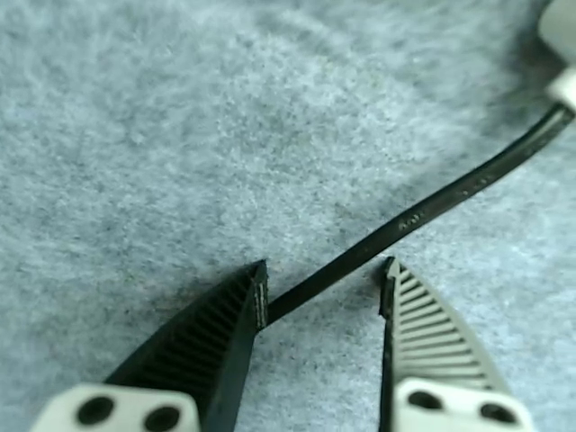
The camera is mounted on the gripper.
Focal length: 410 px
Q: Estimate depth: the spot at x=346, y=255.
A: about 12 cm
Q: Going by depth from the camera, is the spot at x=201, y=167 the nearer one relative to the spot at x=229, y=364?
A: no
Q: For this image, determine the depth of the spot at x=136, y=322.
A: about 16 cm
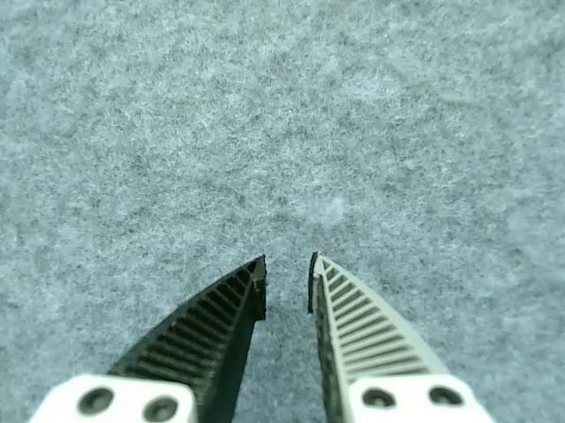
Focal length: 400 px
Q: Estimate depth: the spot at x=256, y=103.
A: about 14 cm
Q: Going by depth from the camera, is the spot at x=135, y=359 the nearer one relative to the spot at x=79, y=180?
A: yes
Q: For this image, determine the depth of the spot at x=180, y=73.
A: about 15 cm
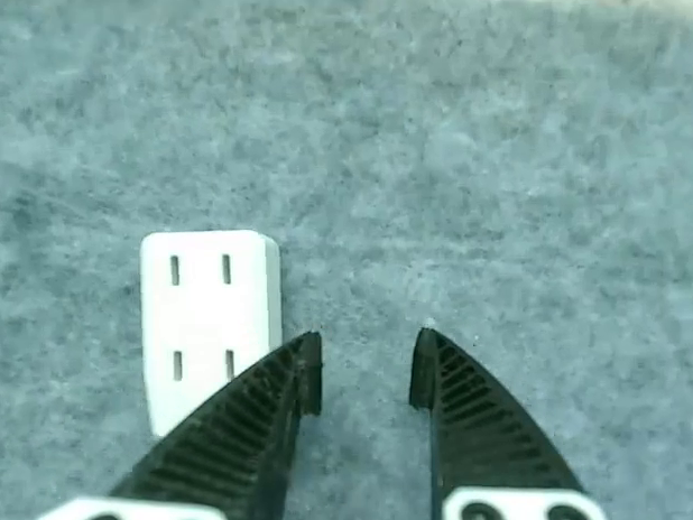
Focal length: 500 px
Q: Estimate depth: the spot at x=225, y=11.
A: about 14 cm
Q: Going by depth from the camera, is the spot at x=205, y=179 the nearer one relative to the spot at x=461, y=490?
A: no
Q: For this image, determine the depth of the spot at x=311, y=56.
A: about 14 cm
